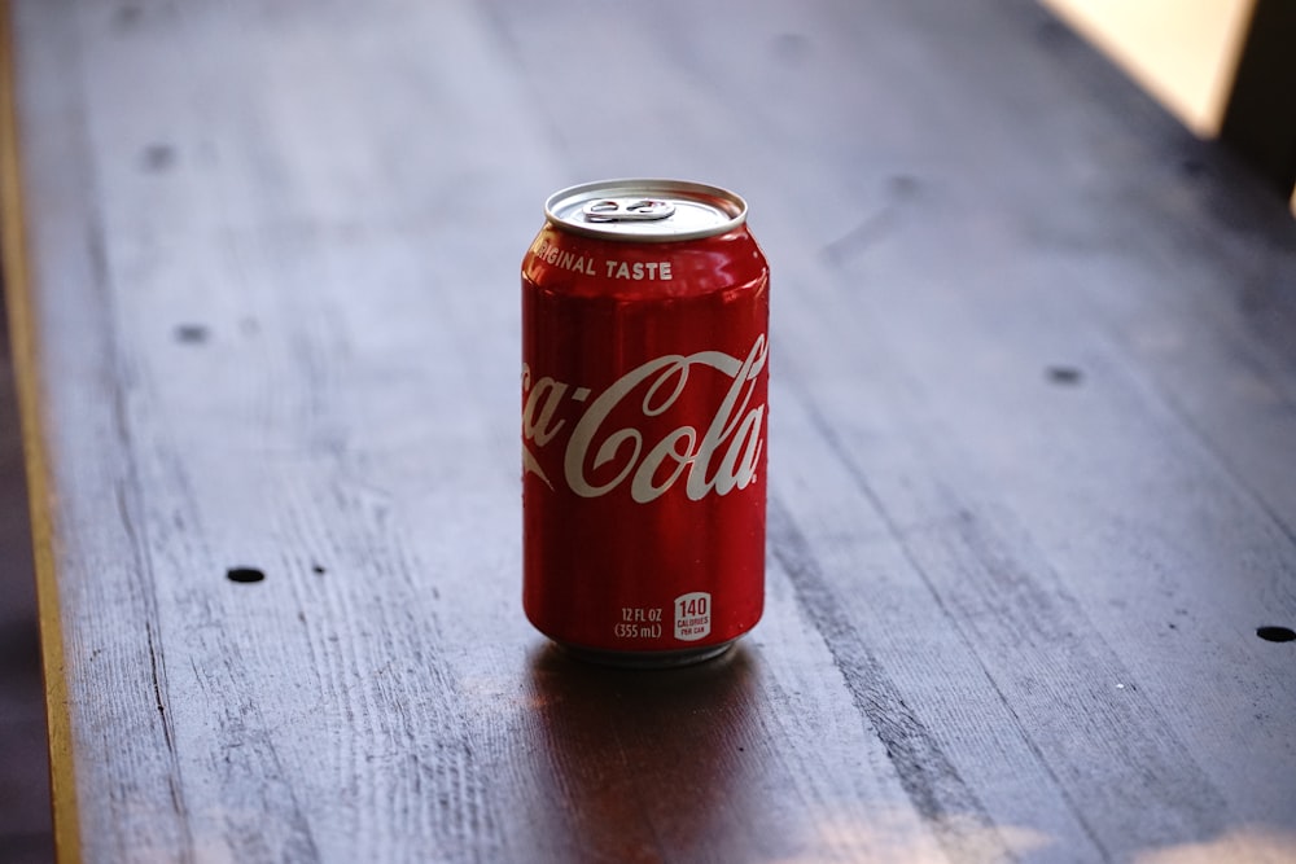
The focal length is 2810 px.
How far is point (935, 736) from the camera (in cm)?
75.1
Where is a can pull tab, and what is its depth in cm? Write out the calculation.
Pixel: (627, 210)
Edge pixels: (582, 211), (674, 209)
Size in pixels = sqrt((674 - 582)^2 + (211 - 209)^2) = 92 px
Actual size: about 2.5 cm
Depth = focal length * actual size / size in pixels = 2810 * 2.5 / 92 = 76.4 cm
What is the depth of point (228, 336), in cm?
102.0
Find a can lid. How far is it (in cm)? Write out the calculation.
Pixel: (646, 210)
Edge pixels: (544, 207), (744, 213)
Size in pixels = sqrt((744 - 544)^2 + (213 - 207)^2) = 200 px
Actual size: about 5.4 cm
Depth = focal length * actual size / size in pixels = 2810 * 5.4 / 200 = 75.9 cm
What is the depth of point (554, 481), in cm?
75.7
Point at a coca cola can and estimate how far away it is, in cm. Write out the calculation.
Pixel: (643, 421)
Edge pixels: (643, 180), (643, 662)
Size in pixels = 662 - 180 = 482 px
Actual size: about 12.8 cm
Depth = focal length * actual size / size in pixels = 2810 * 12.8 / 482 = 74.6 cm
